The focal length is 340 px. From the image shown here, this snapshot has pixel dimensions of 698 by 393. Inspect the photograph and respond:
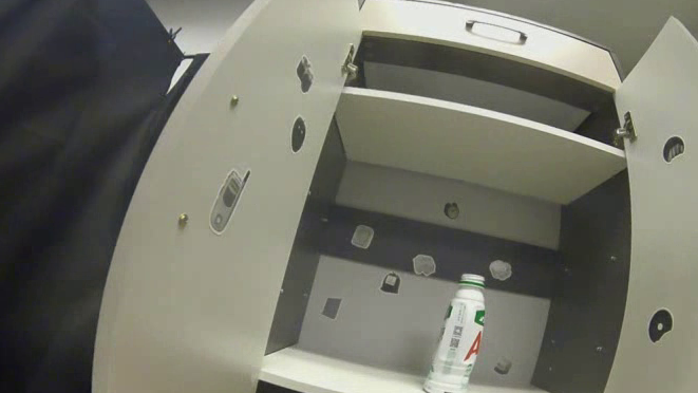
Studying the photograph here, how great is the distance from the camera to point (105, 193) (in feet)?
2.410

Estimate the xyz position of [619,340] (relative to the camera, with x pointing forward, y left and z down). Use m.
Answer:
(0.306, -0.370, 0.202)

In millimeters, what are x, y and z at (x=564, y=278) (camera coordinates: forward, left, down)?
(545, -423, 165)

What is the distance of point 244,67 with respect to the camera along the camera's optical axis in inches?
8.81

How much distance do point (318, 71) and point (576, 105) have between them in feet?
1.625

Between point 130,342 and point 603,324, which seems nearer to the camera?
point 130,342

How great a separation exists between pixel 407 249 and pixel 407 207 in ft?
0.328

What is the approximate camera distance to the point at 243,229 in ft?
0.883

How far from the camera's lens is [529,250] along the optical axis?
62.0 cm

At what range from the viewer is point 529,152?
0.498 m

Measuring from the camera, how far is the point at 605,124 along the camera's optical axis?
47.2cm

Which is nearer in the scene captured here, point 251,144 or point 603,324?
point 251,144

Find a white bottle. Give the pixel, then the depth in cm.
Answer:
[459,337], 39.4 cm

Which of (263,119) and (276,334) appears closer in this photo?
(263,119)

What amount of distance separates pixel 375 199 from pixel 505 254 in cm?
30.0

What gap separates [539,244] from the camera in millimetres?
622

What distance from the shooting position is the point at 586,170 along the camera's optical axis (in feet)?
1.561

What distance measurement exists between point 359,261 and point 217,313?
0.438 m
